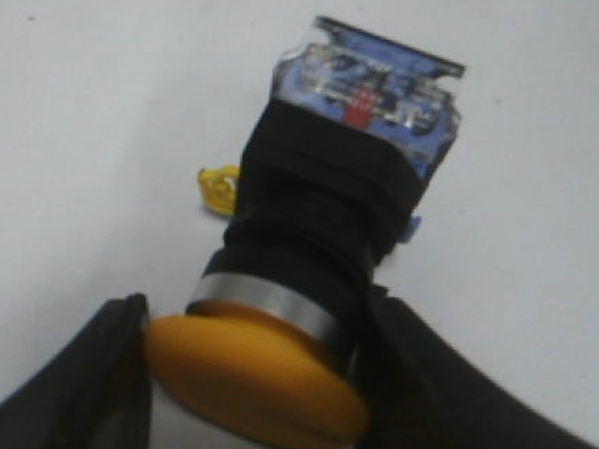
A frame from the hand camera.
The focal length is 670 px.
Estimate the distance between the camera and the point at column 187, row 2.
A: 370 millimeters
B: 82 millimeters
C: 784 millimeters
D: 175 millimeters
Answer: D: 175 millimeters
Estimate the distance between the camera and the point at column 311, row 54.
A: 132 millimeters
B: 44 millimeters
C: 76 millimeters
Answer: A: 132 millimeters
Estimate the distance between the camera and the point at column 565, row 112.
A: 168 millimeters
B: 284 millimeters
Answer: A: 168 millimeters
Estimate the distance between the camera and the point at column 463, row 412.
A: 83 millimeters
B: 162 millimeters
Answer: A: 83 millimeters
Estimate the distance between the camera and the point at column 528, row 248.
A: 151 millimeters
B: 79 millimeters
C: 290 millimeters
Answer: A: 151 millimeters
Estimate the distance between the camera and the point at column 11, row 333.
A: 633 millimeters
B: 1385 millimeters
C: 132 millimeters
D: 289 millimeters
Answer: C: 132 millimeters
